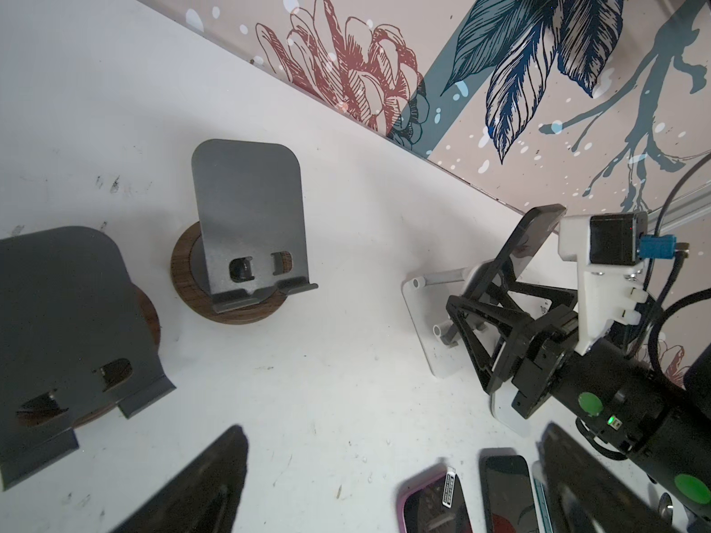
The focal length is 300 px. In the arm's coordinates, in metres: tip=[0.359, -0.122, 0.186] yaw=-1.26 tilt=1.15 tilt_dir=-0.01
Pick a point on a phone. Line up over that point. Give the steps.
Phone: pixel (434, 513)
Spot straight below the gripper: (250, 460)
Gap right in the picture ≈ 0.158 m
Gap up in the picture ≈ -0.035 m
Picture right, in the arm's axes = (cos(yaw), sin(yaw)) = (cos(-1.26), sin(-1.26)) = (0.306, -0.952)
Picture up, in the arm's axes = (-sin(yaw), cos(yaw)) = (0.952, 0.306)
Move = gap right × picture right + gap up × picture up = 0.158 × (0.306, -0.952) + (-0.035) × (0.952, 0.306) = (0.015, -0.161) m
Goal = tip + move = (0.359, -0.122) + (0.015, -0.161) = (0.374, -0.283) m
Distance to move = √(0.015² + (-0.161)²) = 0.162 m
Already lined up (within 0.02 m)? 0.162 ≥ 0.02, so no
